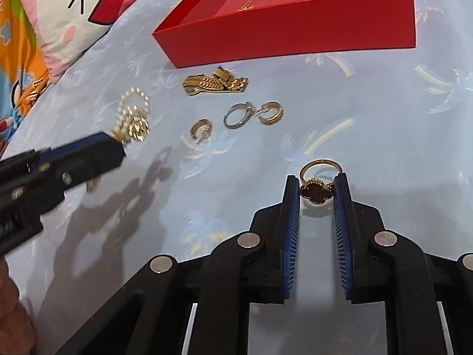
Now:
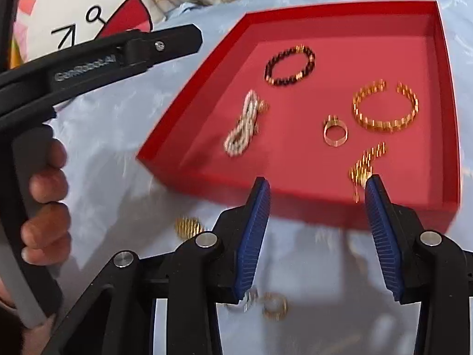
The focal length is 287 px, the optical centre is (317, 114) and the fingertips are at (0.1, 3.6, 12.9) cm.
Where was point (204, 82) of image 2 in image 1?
out of view
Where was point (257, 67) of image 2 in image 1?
out of view
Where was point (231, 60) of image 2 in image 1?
out of view
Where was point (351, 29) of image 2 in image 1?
out of view
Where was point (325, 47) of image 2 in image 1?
out of view
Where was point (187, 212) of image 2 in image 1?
[194, 76]
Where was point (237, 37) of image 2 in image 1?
out of view
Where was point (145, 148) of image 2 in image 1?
[161, 26]
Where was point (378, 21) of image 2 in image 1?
out of view
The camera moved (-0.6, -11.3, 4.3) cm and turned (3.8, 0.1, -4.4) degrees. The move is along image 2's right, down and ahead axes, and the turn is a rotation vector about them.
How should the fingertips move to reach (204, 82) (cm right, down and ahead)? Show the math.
Match in image 1: out of view, so can't triangulate
Depth by eye ≈ 28.9 cm
Right of the camera ≈ -12.1 cm
Down from the camera ≈ -3.5 cm
From the fingertips = (right, down, depth) - fingertips = (-12.1, -3.5, 28.9) - (0.1, 3.6, 12.9) = (-12.2, -7.1, 16.0) cm
Between the fingers? no
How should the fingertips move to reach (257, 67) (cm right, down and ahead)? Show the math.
Match in image 1: out of view, so can't triangulate
Depth by eye ≈ 34.3 cm
Right of the camera ≈ -7.4 cm
Down from the camera ≈ -5.8 cm
From the fingertips = (right, down, depth) - fingertips = (-7.4, -5.8, 34.3) - (0.1, 3.6, 12.9) = (-7.5, -9.4, 21.4) cm
Between the fingers? no
